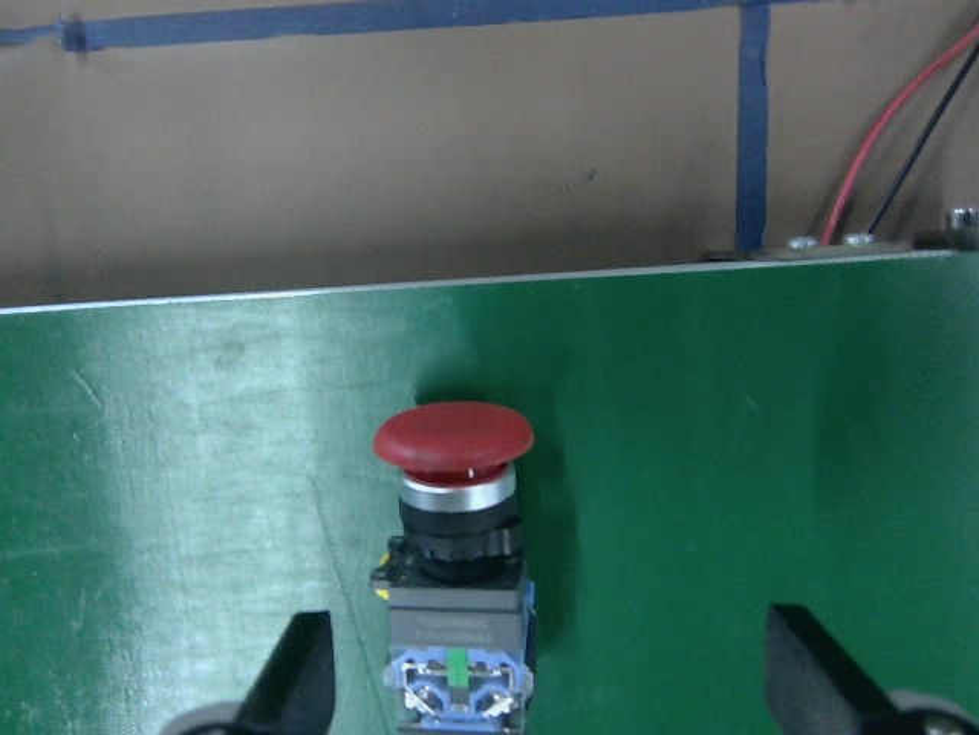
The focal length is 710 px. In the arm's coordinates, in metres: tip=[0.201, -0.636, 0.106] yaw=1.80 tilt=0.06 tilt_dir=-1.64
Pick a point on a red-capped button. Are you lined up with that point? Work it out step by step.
Red-capped button: at (450, 443)
Going straight down, the gripper lands at: (543, 559)
Offset right in the image: about -0.022 m
Offset up in the image: about 0.038 m
Image right, in the arm's axes = (cos(yaw), sin(yaw)) = (cos(1.80), sin(1.80)) = (-0.227, 0.974)
Image up, in the arm's axes = (-sin(yaw), cos(yaw)) = (-0.974, -0.227)
Move = offset right * image right + offset up * image up = -0.022 * (-0.227, 0.974) + 0.038 * (-0.974, -0.227) = (-0.032, -0.030) m
New position = tip + move = (0.201, -0.636) + (-0.032, -0.030) = (0.169, -0.666) m
Length of the move = sqrt((-0.032)^2 + (-0.030)^2) = 0.044 m
Lined up (within 0.02 m)? 0.044 >= 0.02, so no
